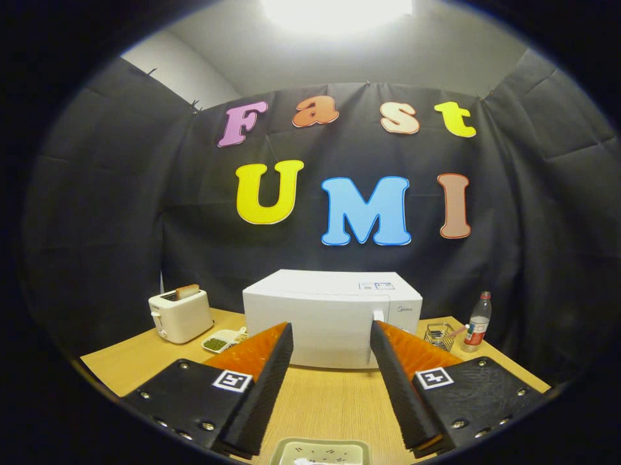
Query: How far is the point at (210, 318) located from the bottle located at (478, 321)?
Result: Somewhere around 85.5 cm.
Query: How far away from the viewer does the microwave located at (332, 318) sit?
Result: Approximately 40.1 cm.
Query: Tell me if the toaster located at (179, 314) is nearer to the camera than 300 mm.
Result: no
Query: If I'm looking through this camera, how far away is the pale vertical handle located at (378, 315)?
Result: Looks like 37.9 cm.
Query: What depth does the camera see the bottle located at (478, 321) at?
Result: The bottle located at (478, 321) sits about 37.1 cm away.
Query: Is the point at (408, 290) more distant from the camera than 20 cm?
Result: yes
